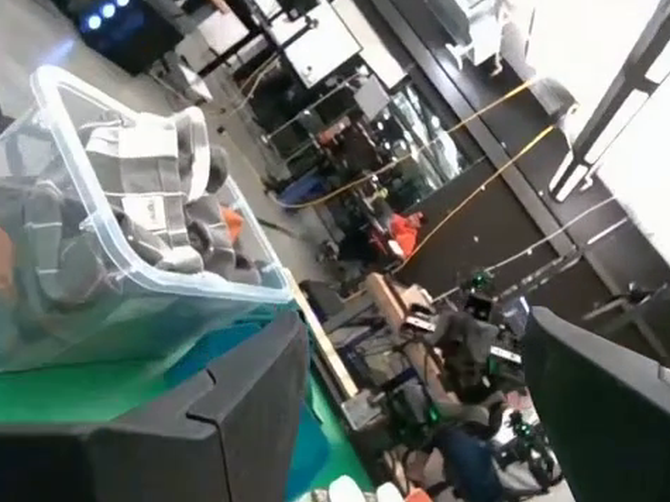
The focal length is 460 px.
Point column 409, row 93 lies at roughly 439 cm from the camera.
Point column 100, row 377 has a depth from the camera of 42 cm.
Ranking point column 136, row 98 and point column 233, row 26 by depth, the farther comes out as point column 233, row 26.
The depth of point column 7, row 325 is 32 cm.
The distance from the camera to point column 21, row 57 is 242 cm.
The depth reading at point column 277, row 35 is 427 cm.
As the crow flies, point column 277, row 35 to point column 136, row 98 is 153 cm.
